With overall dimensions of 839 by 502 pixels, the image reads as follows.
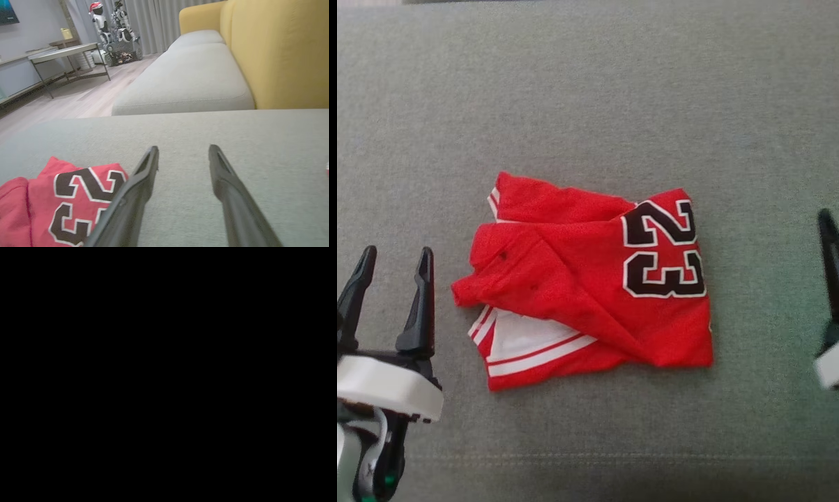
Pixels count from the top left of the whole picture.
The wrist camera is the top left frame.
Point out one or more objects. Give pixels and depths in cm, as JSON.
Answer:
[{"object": "garment", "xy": [63, 195], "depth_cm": 19.3}]

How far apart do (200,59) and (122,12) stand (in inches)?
112.48

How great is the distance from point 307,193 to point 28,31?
10.977ft

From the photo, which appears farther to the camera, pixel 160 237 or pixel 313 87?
pixel 313 87

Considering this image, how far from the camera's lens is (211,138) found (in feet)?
1.022

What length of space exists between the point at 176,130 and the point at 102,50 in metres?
3.567

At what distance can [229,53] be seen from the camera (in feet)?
3.582

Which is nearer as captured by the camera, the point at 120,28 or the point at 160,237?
the point at 160,237

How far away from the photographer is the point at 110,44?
325.3cm

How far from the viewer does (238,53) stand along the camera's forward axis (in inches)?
38.12

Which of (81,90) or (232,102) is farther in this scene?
(81,90)

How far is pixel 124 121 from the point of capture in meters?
0.465

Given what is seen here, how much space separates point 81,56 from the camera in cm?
307.8

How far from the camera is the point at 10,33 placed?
2.292 meters

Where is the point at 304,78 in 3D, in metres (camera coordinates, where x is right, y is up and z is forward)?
(0.379, 0.123, 0.427)

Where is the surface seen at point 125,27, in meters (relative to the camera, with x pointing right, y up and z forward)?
(-0.684, 1.711, 3.206)

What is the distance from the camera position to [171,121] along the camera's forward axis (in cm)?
41.0

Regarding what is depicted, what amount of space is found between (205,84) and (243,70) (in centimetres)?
29.3
